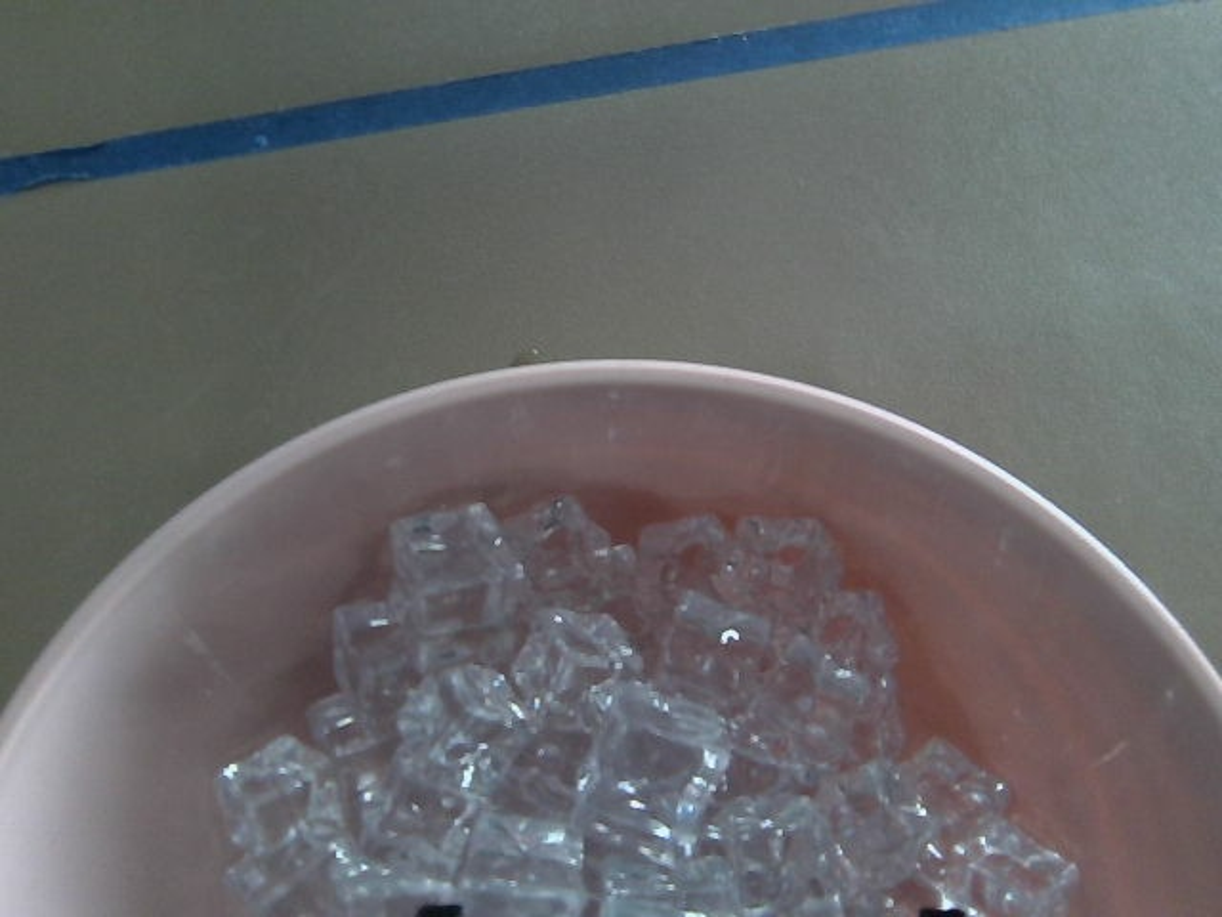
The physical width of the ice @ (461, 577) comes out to 0.024 metres.
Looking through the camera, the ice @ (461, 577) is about 0.180 metres away.
